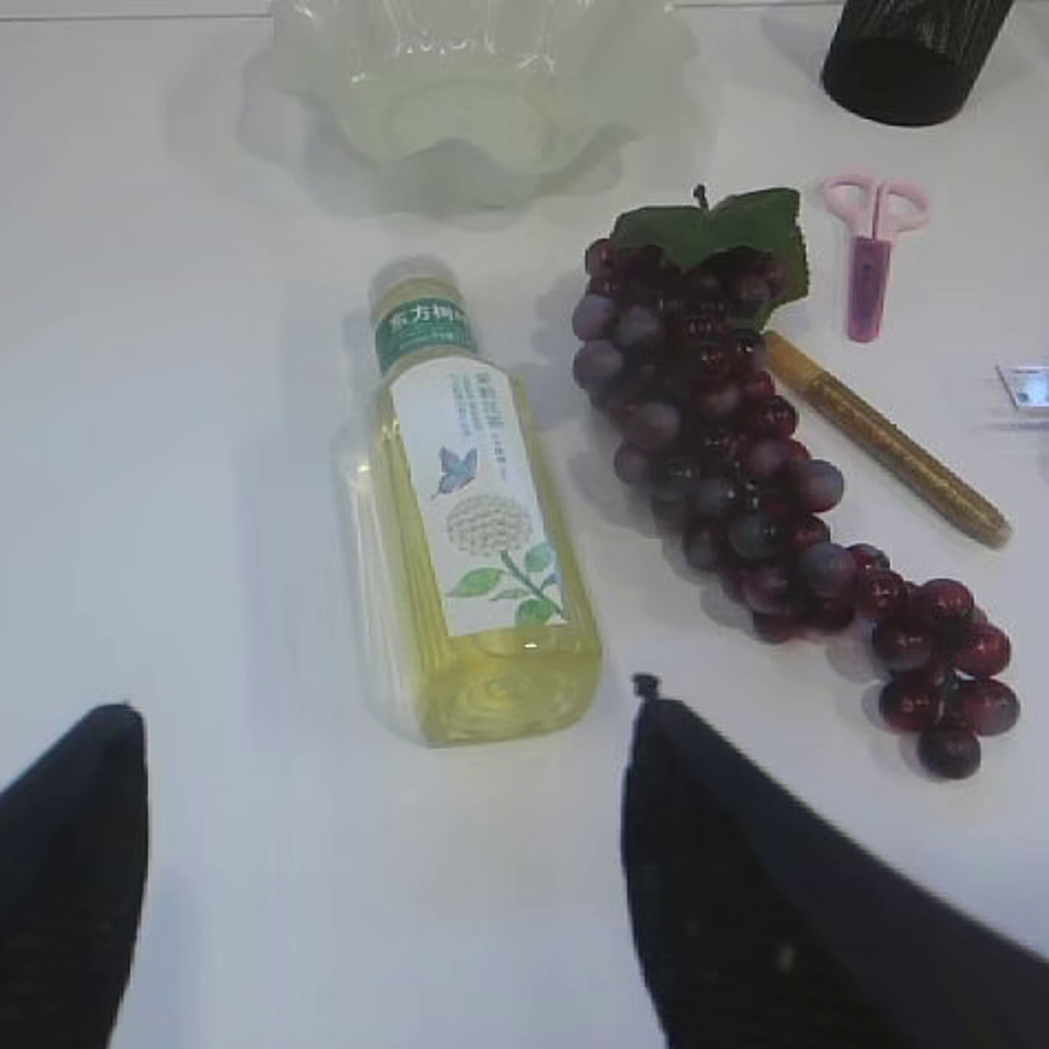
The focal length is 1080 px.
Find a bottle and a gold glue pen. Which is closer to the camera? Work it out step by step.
Bottle: at (500, 623), depth ≈ 33.8 cm
Gold glue pen: at (829, 396), depth ≈ 46.6 cm
Depths: 33.8 < 46.6
Closer: bottle
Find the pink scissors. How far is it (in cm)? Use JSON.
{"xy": [873, 219], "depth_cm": 55.5}
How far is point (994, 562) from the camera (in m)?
0.427
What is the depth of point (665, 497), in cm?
40.7
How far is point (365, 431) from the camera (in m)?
0.465
